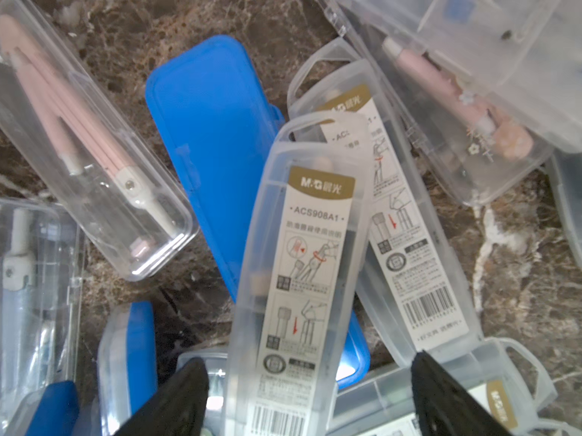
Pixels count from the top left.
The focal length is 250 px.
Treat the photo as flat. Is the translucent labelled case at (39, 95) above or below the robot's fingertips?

Above

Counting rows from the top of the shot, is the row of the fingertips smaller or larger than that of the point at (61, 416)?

Smaller

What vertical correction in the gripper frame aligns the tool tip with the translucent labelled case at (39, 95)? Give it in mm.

Up by 86mm

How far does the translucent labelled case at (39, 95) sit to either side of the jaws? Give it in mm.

Left by 129mm

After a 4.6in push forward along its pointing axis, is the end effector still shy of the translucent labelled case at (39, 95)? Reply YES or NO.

NO

